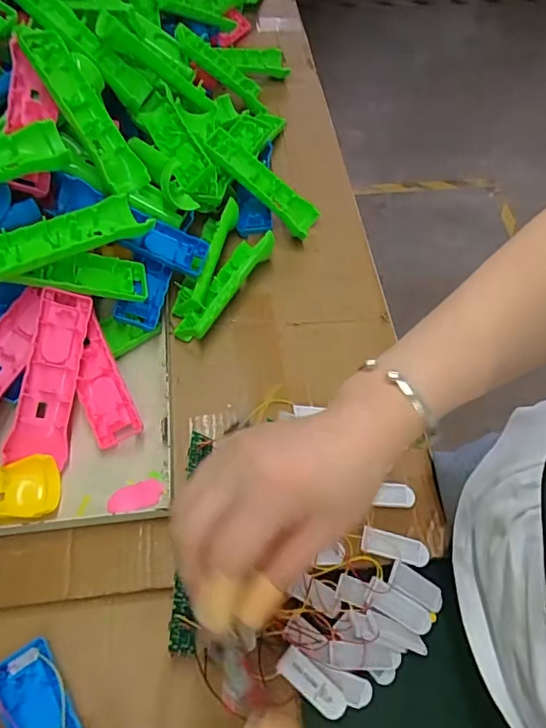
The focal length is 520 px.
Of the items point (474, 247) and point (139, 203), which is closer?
point (139, 203)

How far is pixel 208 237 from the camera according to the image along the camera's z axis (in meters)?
0.620

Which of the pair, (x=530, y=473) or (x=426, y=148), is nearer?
(x=530, y=473)

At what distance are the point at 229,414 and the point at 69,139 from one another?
0.309 m

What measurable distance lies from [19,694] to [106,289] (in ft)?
1.047

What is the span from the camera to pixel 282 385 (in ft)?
1.698

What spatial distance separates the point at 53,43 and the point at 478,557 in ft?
1.812

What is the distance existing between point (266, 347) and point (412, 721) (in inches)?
14.04

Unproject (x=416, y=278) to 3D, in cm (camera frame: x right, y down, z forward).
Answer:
(43.9, -26.3, 159.7)

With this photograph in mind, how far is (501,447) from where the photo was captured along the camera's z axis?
40.0 centimetres

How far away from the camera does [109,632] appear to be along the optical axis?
39.8cm

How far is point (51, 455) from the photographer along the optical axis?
0.439m

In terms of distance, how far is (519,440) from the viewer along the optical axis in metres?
0.385

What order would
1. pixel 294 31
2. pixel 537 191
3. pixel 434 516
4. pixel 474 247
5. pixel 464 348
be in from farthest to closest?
pixel 537 191, pixel 474 247, pixel 294 31, pixel 434 516, pixel 464 348

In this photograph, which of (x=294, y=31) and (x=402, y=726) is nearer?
(x=402, y=726)

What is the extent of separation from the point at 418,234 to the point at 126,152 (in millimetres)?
1327

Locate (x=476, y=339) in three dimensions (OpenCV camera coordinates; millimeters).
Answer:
(112, -14, 286)

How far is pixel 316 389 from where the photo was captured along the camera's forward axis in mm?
519

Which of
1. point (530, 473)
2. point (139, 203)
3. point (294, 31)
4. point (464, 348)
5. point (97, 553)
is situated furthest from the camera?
point (294, 31)

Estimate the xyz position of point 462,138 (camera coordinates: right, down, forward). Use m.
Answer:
(0.663, -0.788, 1.819)

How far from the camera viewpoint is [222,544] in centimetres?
22.5

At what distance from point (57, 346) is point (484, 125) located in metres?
1.814

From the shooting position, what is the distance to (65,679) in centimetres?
37.6
